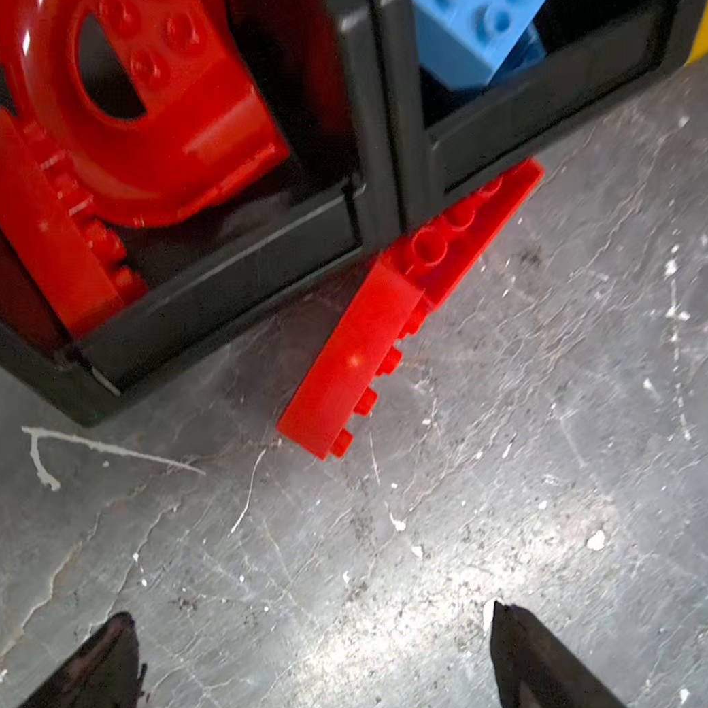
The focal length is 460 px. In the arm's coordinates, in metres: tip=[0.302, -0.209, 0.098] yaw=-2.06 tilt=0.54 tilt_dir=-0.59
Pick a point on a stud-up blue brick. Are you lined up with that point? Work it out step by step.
Stud-up blue brick: at (469, 28)
Where the gripper would land: (304, 539)
Error right in the image ≈ 0.049 m
Error up in the image ≈ 0.154 m
Image right, in the arm's axes = (cos(yaw), sin(yaw)) = (cos(-2.06), sin(-2.06)) = (-0.470, -0.883)
Image up, in the arm's axes = (-sin(yaw), cos(yaw)) = (0.883, -0.470)
Move = error right · image right + error up · image up = 0.049 · (-0.470, -0.883) + 0.154 · (0.883, -0.470) = (0.113, -0.116) m
New position = tip + move = (0.302, -0.209) + (0.113, -0.116) = (0.415, -0.325) m
Distance to move = √(0.113² + (-0.116)²) = 0.162 m
Lined up (within 0.02 m)? 0.162 ≥ 0.02, so no
